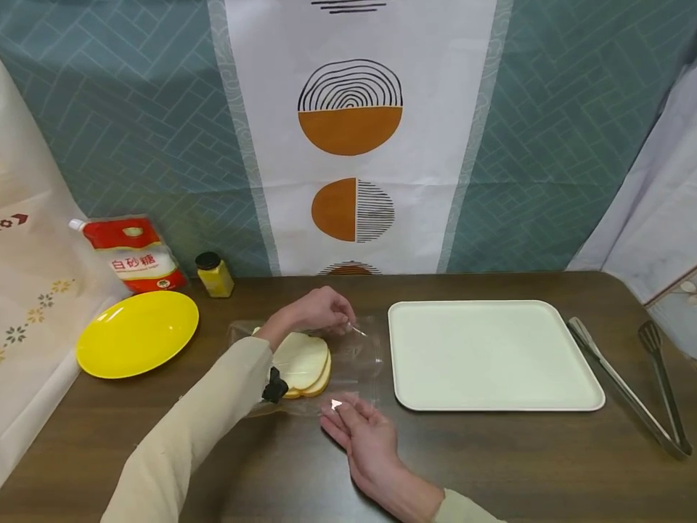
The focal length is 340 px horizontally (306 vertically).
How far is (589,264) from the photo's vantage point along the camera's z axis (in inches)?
27.52

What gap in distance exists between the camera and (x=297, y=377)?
20.54 inches

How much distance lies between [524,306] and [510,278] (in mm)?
135

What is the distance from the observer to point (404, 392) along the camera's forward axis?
1.696 ft

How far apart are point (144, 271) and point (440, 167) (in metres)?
0.57

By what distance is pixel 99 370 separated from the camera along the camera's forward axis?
1.866ft

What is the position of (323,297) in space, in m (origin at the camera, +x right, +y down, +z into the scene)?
(-0.039, 0.061, 0.520)

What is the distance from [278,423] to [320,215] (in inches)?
15.16

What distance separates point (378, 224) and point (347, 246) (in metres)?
0.09

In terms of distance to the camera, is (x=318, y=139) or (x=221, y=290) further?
(x=221, y=290)

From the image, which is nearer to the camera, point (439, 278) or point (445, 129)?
point (445, 129)

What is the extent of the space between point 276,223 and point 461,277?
0.41 m

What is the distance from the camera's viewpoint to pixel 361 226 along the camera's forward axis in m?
0.65

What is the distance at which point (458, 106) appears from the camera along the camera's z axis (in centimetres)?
49.5

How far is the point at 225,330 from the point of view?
65.2 cm

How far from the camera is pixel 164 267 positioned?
658 mm

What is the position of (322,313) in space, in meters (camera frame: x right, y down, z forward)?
(-0.039, 0.085, 0.511)

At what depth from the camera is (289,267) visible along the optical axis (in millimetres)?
718

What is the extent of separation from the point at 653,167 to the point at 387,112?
0.48 metres

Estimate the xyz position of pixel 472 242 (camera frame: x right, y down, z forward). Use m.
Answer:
(0.242, -0.041, 0.671)

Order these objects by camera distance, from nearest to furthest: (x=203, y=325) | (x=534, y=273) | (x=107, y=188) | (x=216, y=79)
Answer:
(x=216, y=79)
(x=107, y=188)
(x=203, y=325)
(x=534, y=273)

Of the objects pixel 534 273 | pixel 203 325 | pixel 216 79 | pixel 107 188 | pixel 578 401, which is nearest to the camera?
pixel 216 79

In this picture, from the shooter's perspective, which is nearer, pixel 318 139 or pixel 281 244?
pixel 318 139
